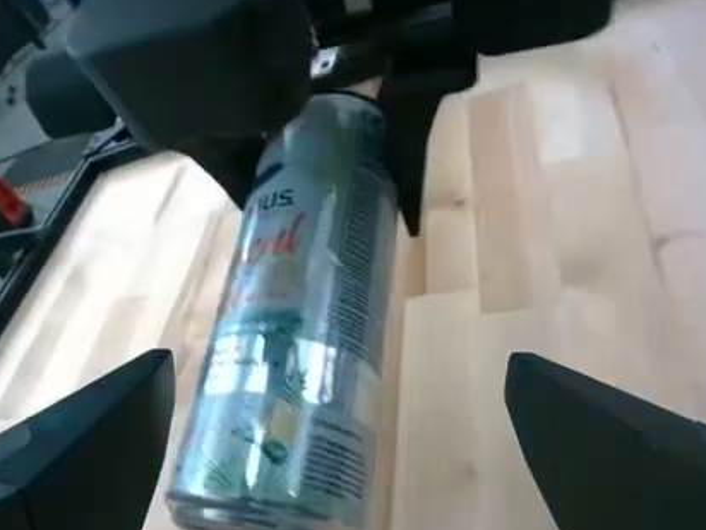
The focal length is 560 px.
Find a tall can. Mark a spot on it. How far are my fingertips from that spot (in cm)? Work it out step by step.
Where the fingertips would meet: at (342, 374), depth ≈ 11.0 cm
Tall can: at (269, 493), depth ≈ 13.5 cm
Forward = object depth - fingertip depth = 13.5 - 11.0 = 2.5 cm
Right of the fingertips ≈ -1.5 cm
Down from the fingertips ≈ 3.4 cm
Distance = √(forward² + right² + down²) = √(2.5² + (-1.5)² + 3.4²) = 4.5 cm
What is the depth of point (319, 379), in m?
0.150
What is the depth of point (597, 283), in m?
0.284
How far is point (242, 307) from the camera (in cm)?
16.5
